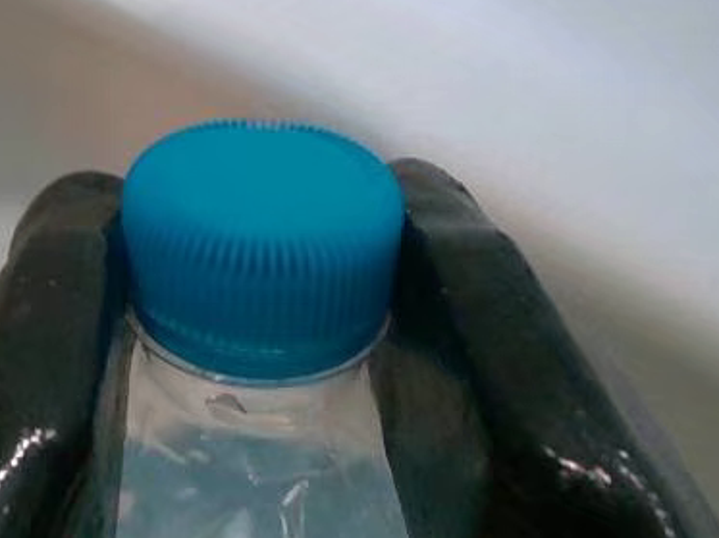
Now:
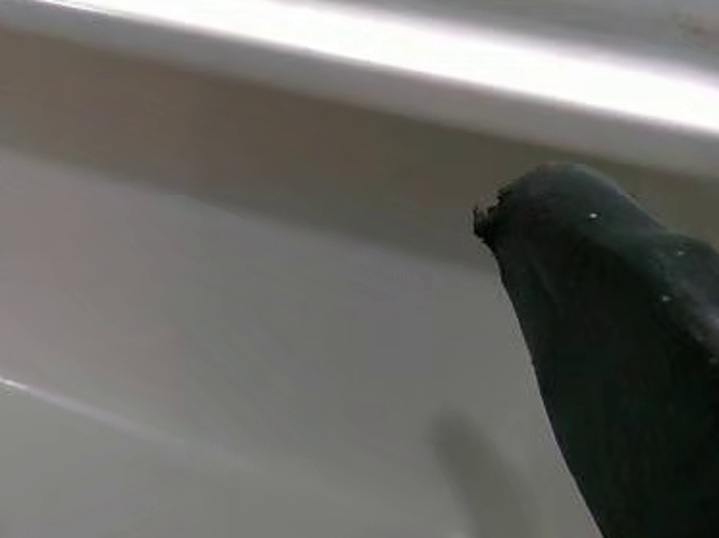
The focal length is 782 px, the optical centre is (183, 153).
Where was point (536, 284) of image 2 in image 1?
on the gripper
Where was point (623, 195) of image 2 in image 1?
on the gripper
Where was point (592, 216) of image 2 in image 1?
on the gripper
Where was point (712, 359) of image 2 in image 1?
on the gripper
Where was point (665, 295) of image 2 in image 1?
on the gripper
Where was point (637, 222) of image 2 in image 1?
on the gripper
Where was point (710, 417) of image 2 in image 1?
on the gripper
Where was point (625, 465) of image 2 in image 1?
on the gripper
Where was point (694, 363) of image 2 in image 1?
on the gripper
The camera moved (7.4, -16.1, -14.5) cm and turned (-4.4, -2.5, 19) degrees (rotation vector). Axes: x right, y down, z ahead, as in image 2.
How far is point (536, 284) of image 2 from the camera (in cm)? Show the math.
Same point in image 1: it moves with the camera, so can't triangulate
Depth by eye ≈ 9.2 cm
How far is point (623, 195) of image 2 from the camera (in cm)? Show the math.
Same point in image 1: it moves with the camera, so can't triangulate
Depth by eye ≈ 8.8 cm
